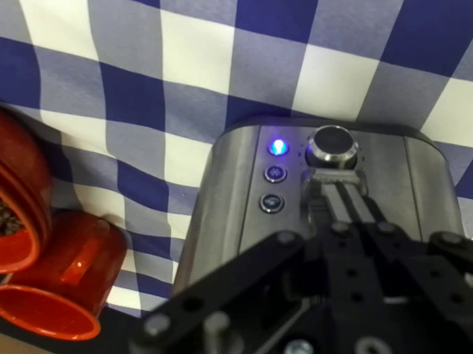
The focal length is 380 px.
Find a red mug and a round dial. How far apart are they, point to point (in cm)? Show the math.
Red mug: at (76, 271), depth ~ 29.5 cm
Round dial: at (333, 142), depth ~ 18.7 cm
Difference in the image plane ~ 20.3 cm
Depth difference = 29.5 - 18.7 = 10.8 cm
Straight-line distance = sqrt(difference in the image plane**2 + depth difference**2) = sqrt(20.3**2 + 10.8**2) = 23.0 cm
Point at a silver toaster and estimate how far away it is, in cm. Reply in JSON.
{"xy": [393, 172], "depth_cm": 19.4}
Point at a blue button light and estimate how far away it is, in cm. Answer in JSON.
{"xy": [278, 147], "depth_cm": 20.0}
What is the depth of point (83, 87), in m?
0.242
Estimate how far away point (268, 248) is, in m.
0.116
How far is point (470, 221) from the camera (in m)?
0.281
